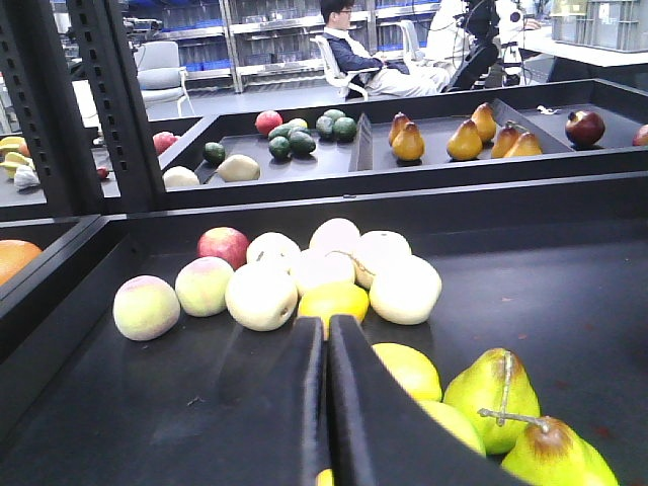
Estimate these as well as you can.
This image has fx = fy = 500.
**My camera shows the lemon at <408, 365>; should I move up or down in this frame to point straight at it?**
down

**How far should the hand move laterally to line up with the lemon at <408, 365> in cm?**
7.9 centimeters to the right

**Looking down the gripper's axis, how far ahead of the tips is the lemon at <408, 365> in cm?**
roughly 26.8 centimeters

